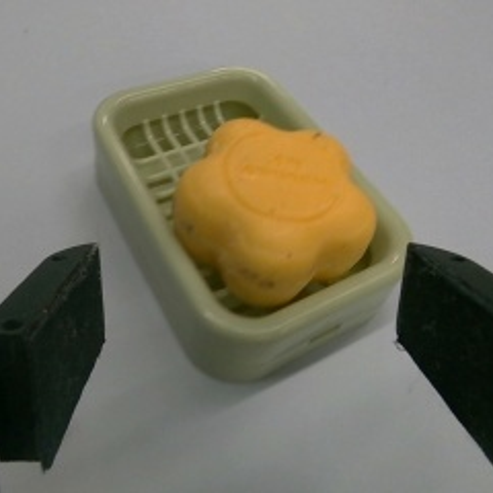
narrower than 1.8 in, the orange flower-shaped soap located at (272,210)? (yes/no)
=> No.
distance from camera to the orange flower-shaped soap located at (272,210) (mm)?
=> 139 mm.
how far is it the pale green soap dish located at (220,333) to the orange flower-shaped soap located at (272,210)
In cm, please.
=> 4.1 cm.
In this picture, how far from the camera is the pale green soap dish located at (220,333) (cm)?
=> 13.1 cm.
